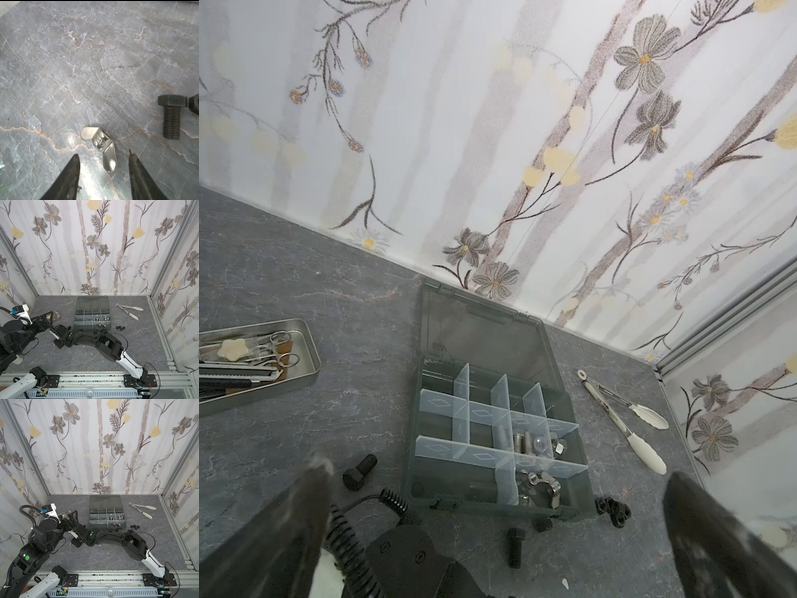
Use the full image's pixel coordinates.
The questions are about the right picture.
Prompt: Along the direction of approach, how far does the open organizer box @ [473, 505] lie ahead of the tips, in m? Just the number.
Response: 0.205

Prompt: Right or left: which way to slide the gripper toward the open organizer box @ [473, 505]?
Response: left

